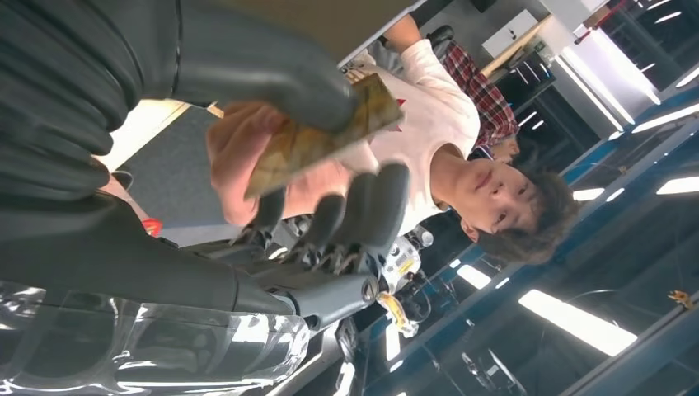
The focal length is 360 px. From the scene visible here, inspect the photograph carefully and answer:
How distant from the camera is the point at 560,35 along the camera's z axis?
2.500 metres

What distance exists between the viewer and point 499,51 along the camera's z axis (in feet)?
7.965
